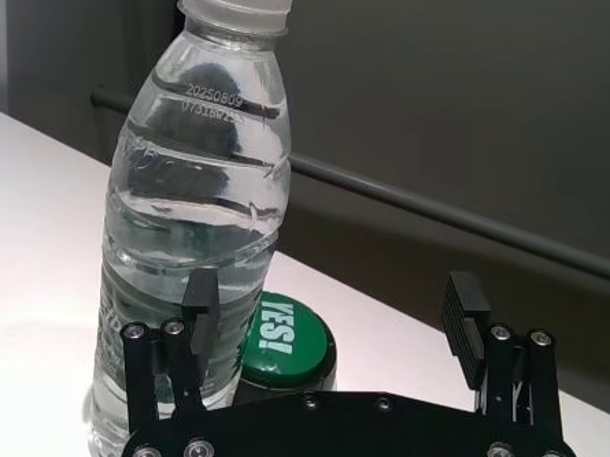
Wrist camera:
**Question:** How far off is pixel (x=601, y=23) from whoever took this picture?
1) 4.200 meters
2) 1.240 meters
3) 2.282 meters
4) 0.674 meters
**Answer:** 4

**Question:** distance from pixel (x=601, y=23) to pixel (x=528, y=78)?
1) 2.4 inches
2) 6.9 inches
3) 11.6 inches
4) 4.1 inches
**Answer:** 4

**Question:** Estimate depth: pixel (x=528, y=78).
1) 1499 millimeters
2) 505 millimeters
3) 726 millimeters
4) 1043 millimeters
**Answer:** 3

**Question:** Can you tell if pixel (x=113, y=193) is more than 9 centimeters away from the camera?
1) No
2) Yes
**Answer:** 2

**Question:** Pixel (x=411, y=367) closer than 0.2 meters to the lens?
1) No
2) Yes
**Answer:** 1

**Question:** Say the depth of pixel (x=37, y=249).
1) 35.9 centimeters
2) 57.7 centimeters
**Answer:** 1

